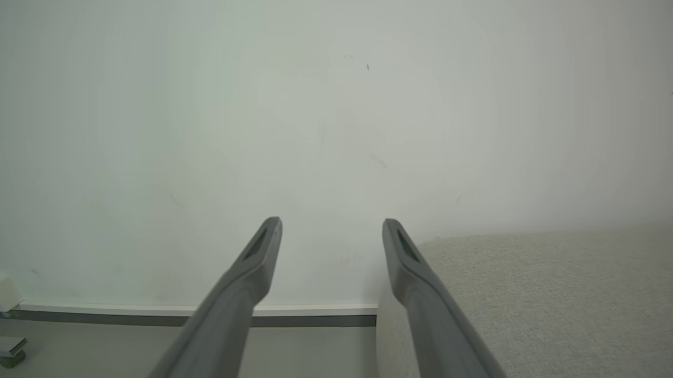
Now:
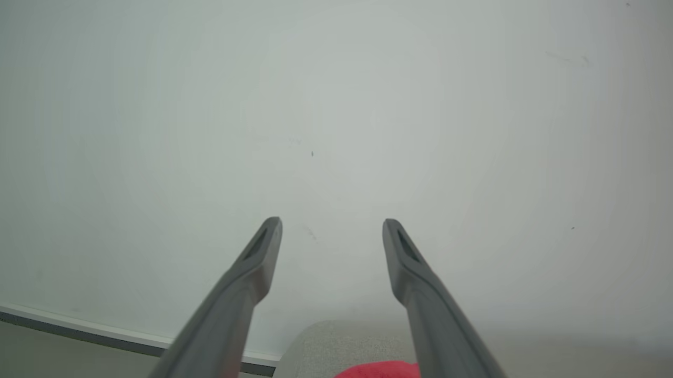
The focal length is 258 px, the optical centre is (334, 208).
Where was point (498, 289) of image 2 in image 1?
[567, 171]
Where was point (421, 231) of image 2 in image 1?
[477, 121]
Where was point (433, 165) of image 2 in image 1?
[480, 37]
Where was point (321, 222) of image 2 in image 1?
[365, 135]
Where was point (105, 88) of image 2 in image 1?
[109, 39]
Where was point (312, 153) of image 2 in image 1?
[343, 55]
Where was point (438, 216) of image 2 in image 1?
[493, 98]
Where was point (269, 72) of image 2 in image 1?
out of view
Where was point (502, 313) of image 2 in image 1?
[574, 198]
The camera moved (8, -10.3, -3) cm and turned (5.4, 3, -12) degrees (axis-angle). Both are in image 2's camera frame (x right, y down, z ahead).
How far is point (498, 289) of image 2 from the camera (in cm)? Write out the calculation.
In image 1: (567, 171)
Lens distortion: too large to triangulate
Estimated depth ≈ 52.7 cm
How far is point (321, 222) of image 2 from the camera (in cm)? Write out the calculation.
In image 1: (365, 135)
Lens distortion: small
Corrected for the turn = (365, 135) rotated by (-5.4, -3, 12) degrees = (363, 167)
Disparity in y = 167 − 222 = -55 px
Pixels from centre = 167 − 208 = -41 px
Depth = (focal length × move down − pixels from centre × move ahead) ÷ disparity = (258 × (-10.3) − (-41) × (-3)) ÷ (-55) = (-2657.4 − 123) ÷ (-55) = -2780.4 ÷ (-55) = 50.6 cm
